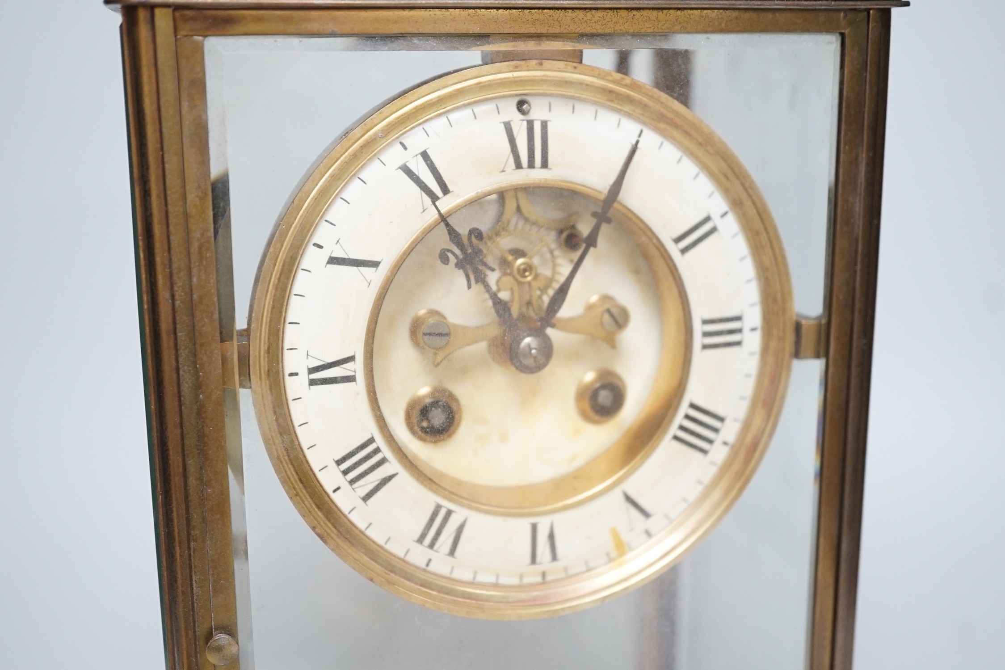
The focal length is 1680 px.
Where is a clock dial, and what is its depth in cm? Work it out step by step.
Pixel: (522, 339)
Edge pixels: (373, 577), (666, 99)
Size in the image = sqrt((666 - 373)**2 + (577 - 99)**2) = 561 px
Physical size ~ 11.5 cm
Depth = focal length * physical size / size in the image = 1680 * 11.5 / 561 = 34.4 cm
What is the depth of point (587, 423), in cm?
35.8
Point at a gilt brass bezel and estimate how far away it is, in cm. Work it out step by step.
Pixel: (331, 186)
Edge pixels: (383, 583), (656, 94)
Size in the image = sqrt((656 - 383)**2 + (583 - 94)**2) = 560 px
Physical size ~ 11.3 cm
Depth = focal length * physical size / size in the image = 1680 * 11.3 / 560 = 33.9 cm
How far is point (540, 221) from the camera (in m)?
0.344
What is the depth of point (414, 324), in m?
0.340
